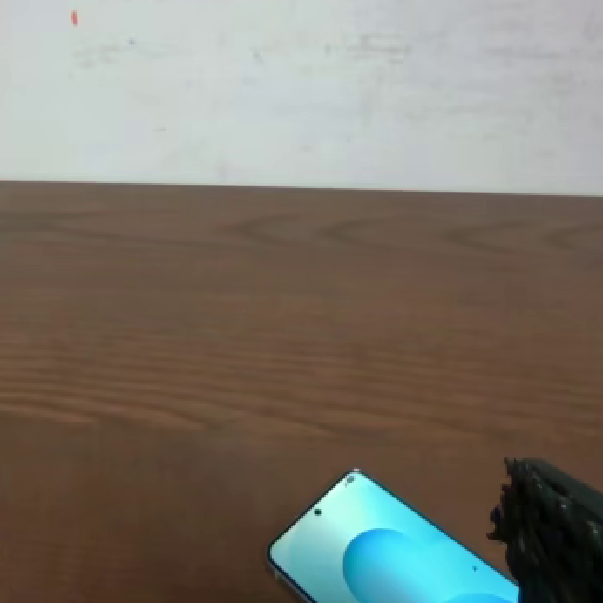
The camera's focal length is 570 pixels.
What's the left-right and up-down distance between where the gripper is pointing and the phone, in inches? Answer in a sentence.
=> Shift it 2.2 in right and 5.6 in down.
What's the depth to the phone, in inches? Answer in a sentence.
=> It's 9.9 in away.
